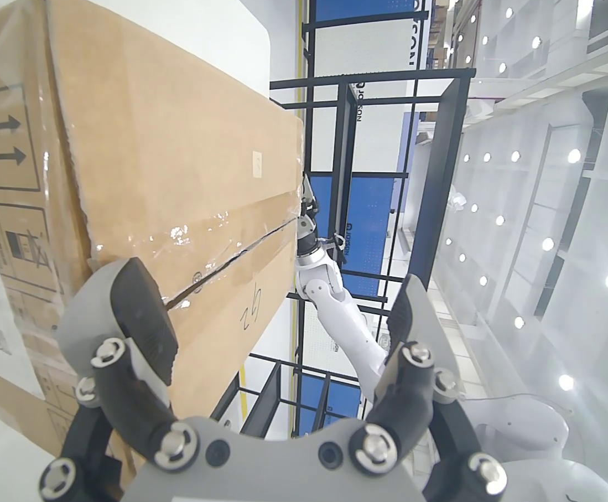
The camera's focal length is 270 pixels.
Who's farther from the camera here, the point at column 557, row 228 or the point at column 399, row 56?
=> The point at column 557, row 228.
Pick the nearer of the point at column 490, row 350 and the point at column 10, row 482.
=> The point at column 10, row 482.
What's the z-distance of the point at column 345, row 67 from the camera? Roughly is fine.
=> 2.6 m.
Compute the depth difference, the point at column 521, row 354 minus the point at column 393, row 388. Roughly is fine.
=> 4.1 m.
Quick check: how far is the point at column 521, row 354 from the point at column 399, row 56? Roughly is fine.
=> 4.5 m.
